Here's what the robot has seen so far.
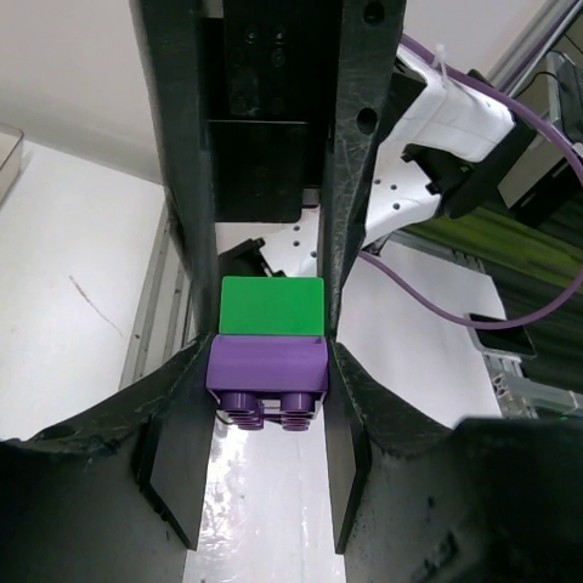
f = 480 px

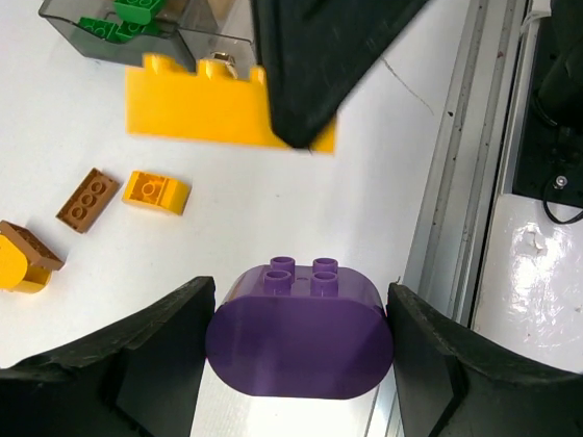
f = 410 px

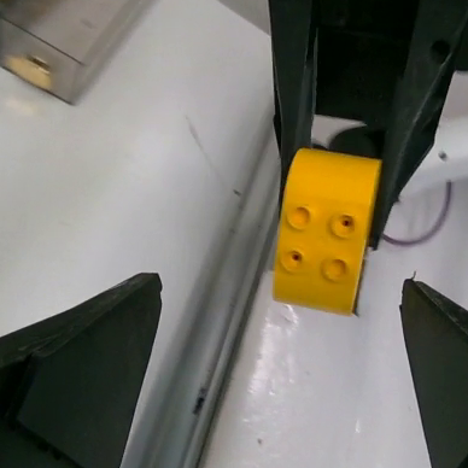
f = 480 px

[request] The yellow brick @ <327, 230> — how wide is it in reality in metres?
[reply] 0.032 metres or so.
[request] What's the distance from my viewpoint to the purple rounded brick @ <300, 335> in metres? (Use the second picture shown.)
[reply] About 0.136 metres.
